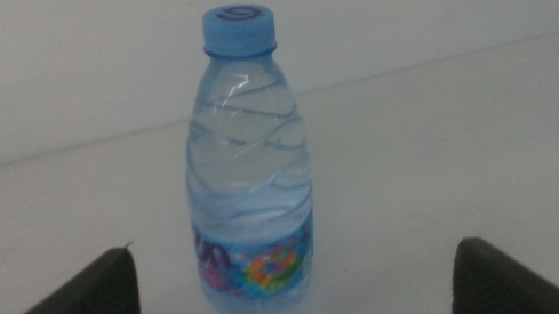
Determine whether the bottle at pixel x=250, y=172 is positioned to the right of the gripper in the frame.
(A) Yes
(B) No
B
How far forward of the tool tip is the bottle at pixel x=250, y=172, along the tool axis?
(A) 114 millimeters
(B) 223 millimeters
A
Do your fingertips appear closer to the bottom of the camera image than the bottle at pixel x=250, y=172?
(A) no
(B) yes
B
